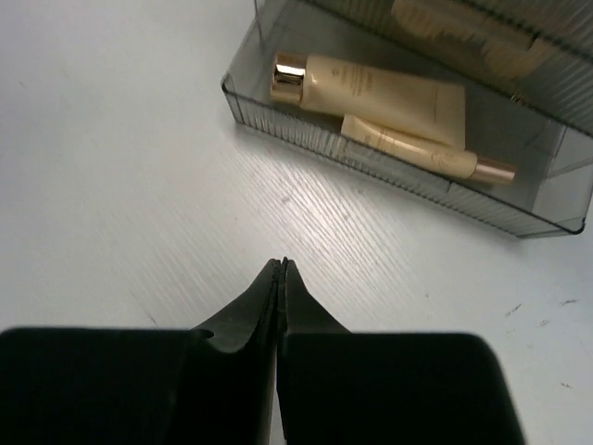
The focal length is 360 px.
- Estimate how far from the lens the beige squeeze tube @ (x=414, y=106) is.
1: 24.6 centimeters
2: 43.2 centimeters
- 1
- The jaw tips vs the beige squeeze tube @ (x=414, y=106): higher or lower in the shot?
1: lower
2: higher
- 1
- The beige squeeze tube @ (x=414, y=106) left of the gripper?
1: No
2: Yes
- 1
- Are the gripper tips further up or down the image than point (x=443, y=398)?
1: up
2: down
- 1
